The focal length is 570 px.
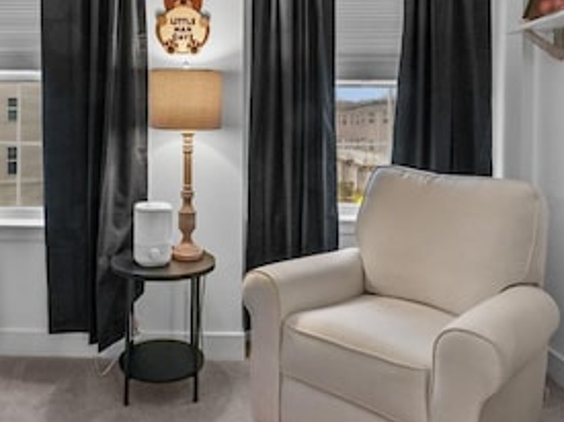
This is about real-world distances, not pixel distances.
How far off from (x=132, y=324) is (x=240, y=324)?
24.0 inches

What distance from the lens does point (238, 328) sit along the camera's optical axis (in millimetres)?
2933

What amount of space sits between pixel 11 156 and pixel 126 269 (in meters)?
1.03

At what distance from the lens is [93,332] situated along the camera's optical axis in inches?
108

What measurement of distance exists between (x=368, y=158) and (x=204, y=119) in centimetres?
118

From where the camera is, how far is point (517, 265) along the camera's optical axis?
2.17 metres

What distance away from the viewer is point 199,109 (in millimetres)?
2378

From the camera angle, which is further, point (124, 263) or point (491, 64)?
point (491, 64)

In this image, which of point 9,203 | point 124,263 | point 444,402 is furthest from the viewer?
point 9,203

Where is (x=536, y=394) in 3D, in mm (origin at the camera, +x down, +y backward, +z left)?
(599, -2177, -829)

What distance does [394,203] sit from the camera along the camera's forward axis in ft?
8.03

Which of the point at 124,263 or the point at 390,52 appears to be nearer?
the point at 124,263

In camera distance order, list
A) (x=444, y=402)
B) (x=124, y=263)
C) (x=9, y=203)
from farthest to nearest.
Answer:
(x=9, y=203) > (x=124, y=263) > (x=444, y=402)

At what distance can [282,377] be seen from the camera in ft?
6.97

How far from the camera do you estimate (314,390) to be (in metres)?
2.04

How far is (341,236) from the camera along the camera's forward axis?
3.21m

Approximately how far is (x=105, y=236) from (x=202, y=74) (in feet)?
2.95

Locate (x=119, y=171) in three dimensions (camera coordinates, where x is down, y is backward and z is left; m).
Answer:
(-0.19, -2.64, 0.78)

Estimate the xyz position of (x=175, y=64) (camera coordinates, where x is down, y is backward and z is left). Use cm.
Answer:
(-71, -267, 52)

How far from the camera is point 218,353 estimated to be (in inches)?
115

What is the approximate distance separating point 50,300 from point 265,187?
3.93 feet

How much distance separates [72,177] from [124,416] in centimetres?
110

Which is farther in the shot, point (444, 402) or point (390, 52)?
point (390, 52)
